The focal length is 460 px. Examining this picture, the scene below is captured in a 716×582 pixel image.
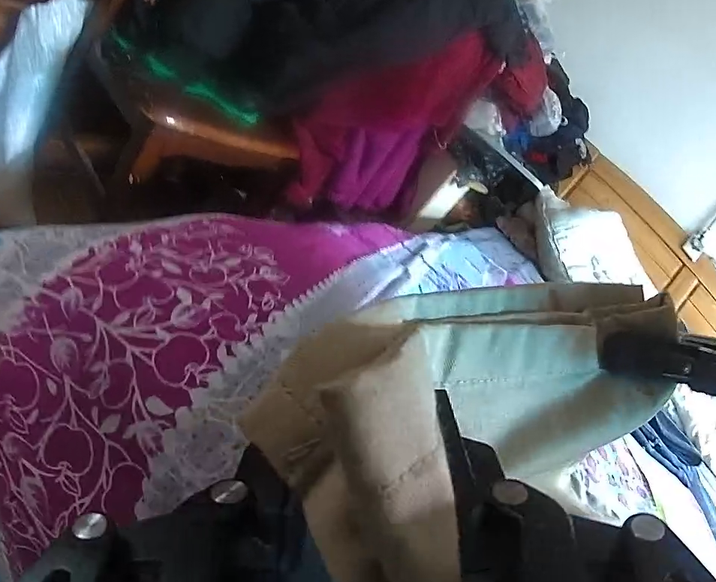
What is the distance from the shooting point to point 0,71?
1.829 feet

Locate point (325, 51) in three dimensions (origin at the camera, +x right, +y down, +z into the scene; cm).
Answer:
(-5.6, -40.4, 71.1)

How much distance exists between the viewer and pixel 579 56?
5.549 ft

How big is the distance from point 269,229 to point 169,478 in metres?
0.16

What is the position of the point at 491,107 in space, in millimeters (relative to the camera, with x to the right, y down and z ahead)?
(413, -574, 1333)

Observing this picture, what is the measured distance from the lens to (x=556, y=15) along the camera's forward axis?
1676mm

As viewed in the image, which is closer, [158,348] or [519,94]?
[158,348]

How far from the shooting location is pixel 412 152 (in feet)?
3.67

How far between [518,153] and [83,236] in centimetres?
164.3

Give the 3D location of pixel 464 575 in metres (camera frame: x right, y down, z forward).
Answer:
(0.019, 0.051, 0.070)

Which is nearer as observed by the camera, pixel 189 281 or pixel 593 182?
pixel 189 281

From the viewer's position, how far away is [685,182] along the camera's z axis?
1.64m

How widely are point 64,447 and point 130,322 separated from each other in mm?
50

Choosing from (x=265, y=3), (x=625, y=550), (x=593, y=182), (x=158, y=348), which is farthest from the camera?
(x=593, y=182)

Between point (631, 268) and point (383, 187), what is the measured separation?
96.1 centimetres

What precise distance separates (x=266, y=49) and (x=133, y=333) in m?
0.72

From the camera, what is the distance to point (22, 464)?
116 millimetres

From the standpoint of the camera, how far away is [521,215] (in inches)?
59.01

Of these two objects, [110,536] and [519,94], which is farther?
[519,94]

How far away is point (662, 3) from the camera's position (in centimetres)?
147.2

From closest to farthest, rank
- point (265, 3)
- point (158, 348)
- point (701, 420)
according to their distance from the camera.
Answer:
point (158, 348), point (265, 3), point (701, 420)

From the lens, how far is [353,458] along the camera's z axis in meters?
0.07

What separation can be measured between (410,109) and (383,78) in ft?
0.37
